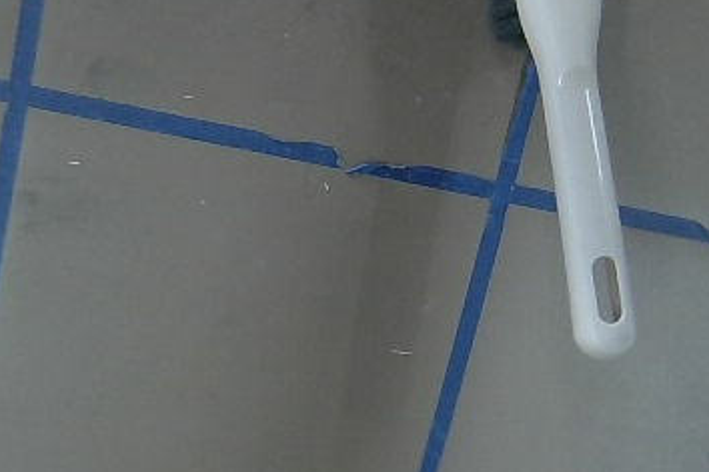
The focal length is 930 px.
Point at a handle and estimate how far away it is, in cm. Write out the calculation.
Position in the image: (601, 309)
Opposite edges: (569, 71), (608, 357)
Apparent span = √((608 - 569)² + (357 - 71)²) = 289 px
True span ≈ 12.4 cm
Distance = focal length × true span / apparent span = 930 × 12.4 / 289 = 39.9 cm
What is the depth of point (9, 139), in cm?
43.6
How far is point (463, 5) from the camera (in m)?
0.442
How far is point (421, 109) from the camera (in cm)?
45.1
